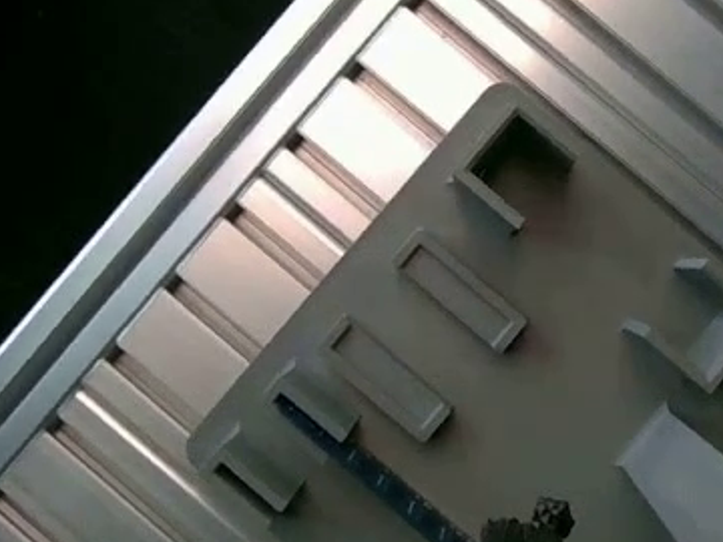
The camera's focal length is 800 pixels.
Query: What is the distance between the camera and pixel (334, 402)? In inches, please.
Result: 13.3
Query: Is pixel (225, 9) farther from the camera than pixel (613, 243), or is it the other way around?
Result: pixel (225, 9)
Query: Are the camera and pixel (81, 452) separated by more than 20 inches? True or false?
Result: False.
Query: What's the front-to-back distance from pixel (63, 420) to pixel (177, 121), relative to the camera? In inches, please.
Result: 33.0
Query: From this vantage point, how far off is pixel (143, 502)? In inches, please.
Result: 14.2
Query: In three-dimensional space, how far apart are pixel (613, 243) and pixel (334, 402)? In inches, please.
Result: 5.2
